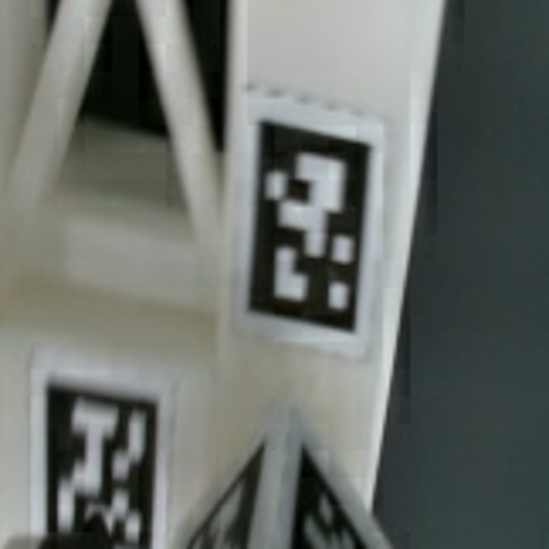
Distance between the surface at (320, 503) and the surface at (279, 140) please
0.037 meters

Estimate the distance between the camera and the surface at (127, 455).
0.108 meters

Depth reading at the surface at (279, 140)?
0.097 meters

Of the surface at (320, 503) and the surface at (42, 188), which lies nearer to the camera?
The surface at (320, 503)

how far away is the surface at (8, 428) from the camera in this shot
0.109 meters

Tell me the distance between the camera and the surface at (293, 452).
0.089 meters

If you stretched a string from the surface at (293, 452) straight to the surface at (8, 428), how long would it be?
0.059 meters

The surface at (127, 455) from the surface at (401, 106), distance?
0.065 meters

